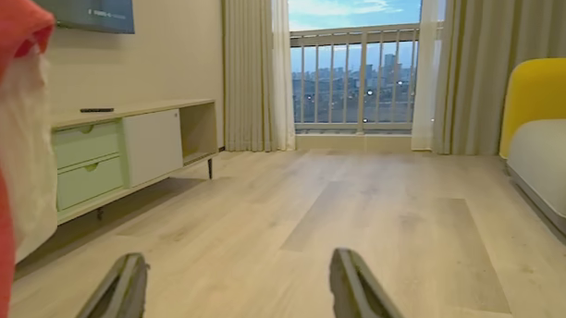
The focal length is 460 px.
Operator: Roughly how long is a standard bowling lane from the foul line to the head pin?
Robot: About 18 metres (60 feet)
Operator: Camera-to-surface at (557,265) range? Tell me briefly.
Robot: The camera depth at the surface at (557,265) is 1.55 m.
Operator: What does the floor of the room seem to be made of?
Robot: Wood or wood-look planks
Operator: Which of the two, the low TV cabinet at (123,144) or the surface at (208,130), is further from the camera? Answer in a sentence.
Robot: Of the pair the low TV cabinet at (123,144) and the surface at (208,130), the one farther out is the surface at (208,130).
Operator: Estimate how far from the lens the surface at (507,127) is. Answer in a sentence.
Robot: Relative to the camera, the surface at (507,127) sits at a depth of 2.88 m.
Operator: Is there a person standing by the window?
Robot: No
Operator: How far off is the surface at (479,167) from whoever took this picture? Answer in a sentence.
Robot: The surface at (479,167) lies at roughly 3.08 m from the camera.
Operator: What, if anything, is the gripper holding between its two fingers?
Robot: The gripper isn't holding anything between its fingers.
